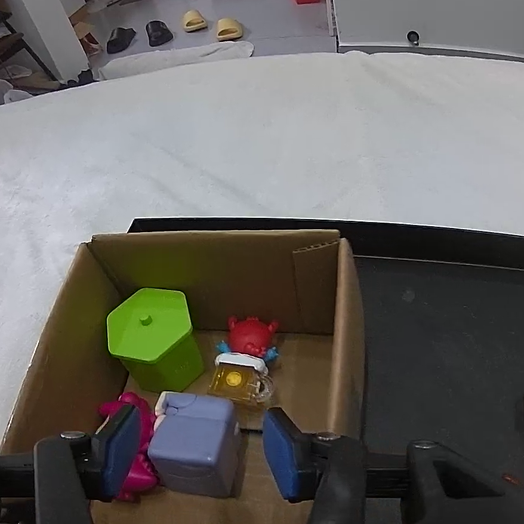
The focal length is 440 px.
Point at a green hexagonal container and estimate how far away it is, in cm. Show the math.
Pixel: (150, 331)
Edge pixels: (111, 353), (192, 331)
Span in the image = √((192 − 111)² + (353 − 331)²) = 84 px
Actual span ≈ 4.9 cm
Depth = focal length × actual span / span in the image = 440 × 4.9 / 84 = 25.7 cm
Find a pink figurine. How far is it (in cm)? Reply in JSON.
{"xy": [143, 477], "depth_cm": 23.0}
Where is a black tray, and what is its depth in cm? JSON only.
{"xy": [468, 315], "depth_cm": 26.1}
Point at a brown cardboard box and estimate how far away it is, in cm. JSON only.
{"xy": [292, 277], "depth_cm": 23.6}
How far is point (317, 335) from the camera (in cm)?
27.4
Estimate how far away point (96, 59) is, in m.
1.79
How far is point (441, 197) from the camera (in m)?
0.33
